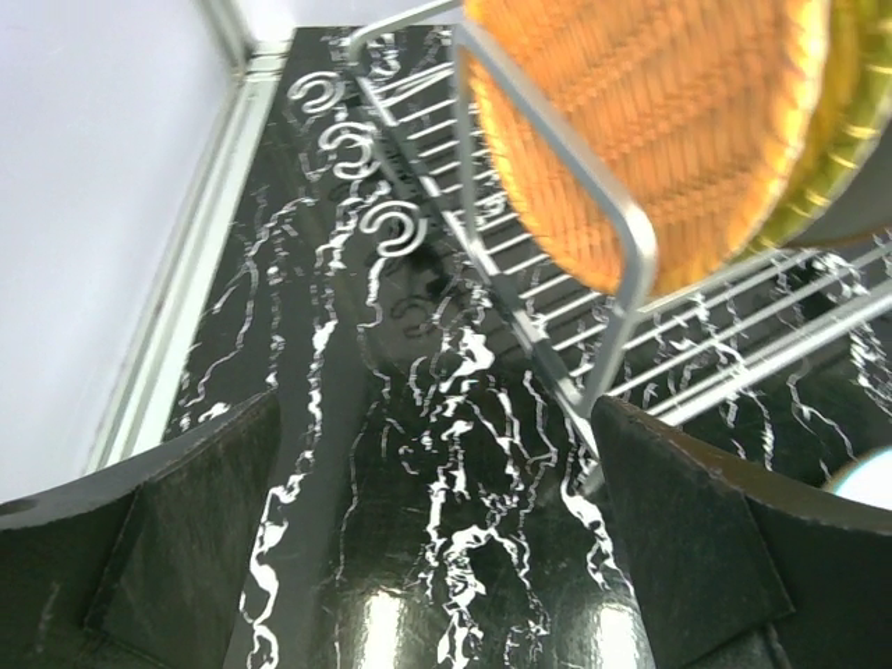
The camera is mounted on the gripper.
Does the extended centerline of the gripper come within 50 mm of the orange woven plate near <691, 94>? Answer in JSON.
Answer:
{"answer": false}
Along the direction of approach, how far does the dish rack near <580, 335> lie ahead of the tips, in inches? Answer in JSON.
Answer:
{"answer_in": 7.8}
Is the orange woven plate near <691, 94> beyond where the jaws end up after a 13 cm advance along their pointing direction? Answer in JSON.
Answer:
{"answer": false}
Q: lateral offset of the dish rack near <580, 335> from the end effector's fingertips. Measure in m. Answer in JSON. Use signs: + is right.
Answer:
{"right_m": 0.105}
